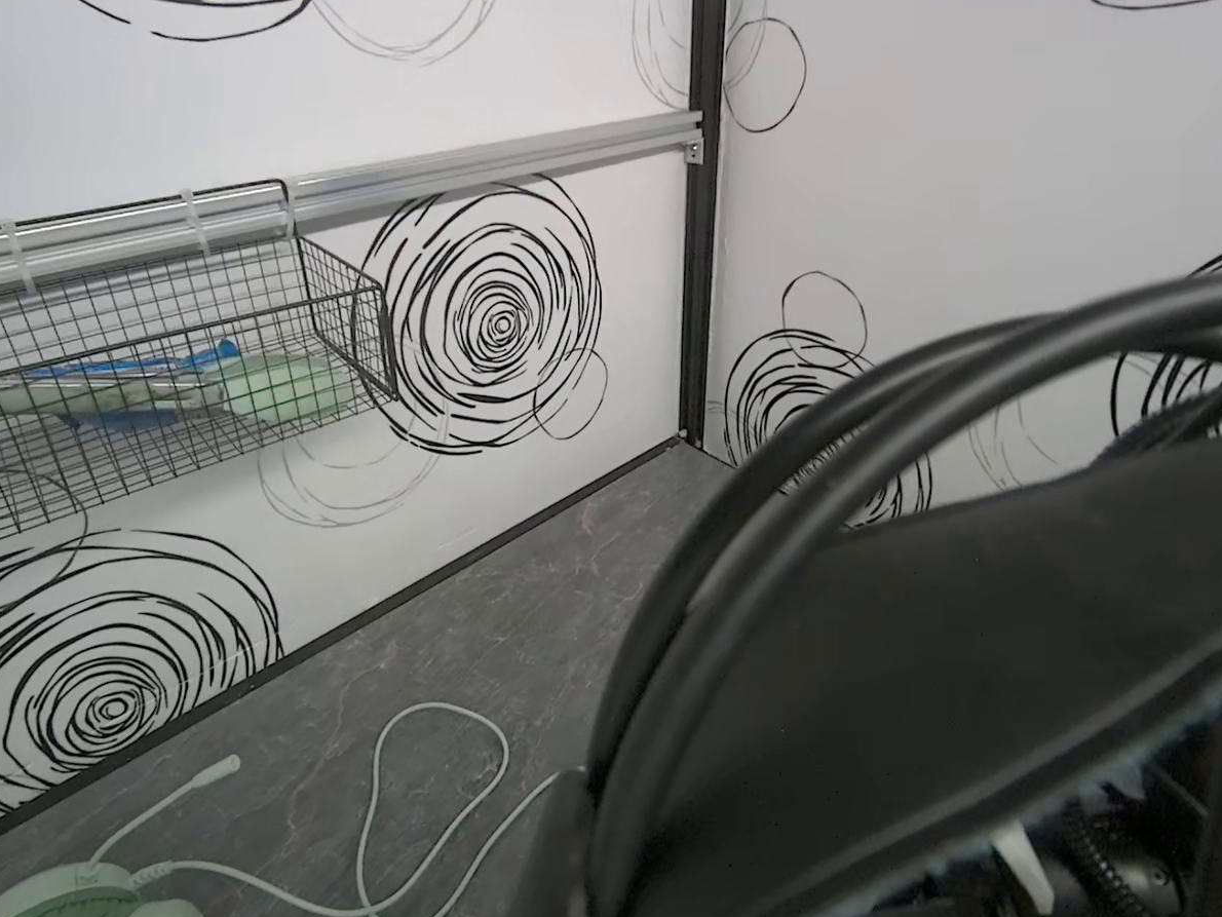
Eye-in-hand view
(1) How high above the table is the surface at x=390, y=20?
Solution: ~52.9 cm
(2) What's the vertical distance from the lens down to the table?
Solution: ~53.4 cm
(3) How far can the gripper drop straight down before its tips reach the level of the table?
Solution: ~44.4 cm
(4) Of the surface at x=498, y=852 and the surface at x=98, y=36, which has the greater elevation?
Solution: The surface at x=98, y=36
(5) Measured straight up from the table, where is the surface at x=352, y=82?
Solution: ~48.6 cm
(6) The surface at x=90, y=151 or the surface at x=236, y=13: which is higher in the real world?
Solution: The surface at x=236, y=13
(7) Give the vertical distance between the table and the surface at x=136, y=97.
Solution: ~48.9 cm
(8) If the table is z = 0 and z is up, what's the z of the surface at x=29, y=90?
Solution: ~49.9 cm
